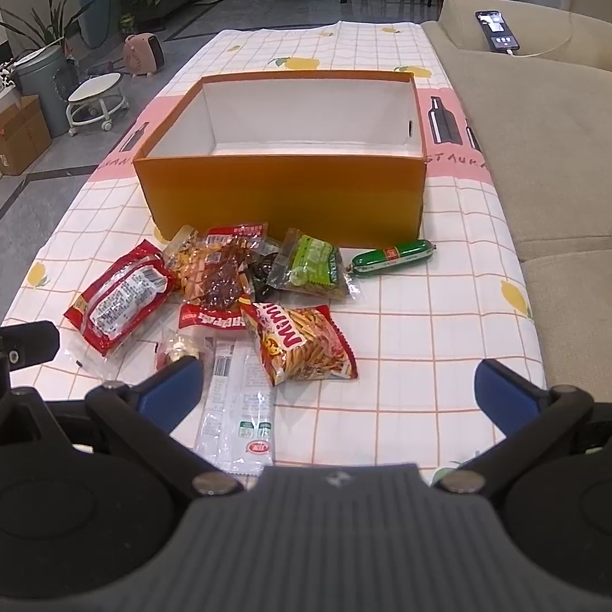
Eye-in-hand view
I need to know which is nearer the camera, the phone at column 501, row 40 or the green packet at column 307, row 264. The green packet.
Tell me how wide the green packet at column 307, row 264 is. ~51 millimeters.
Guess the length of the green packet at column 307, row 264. ~72 millimeters.
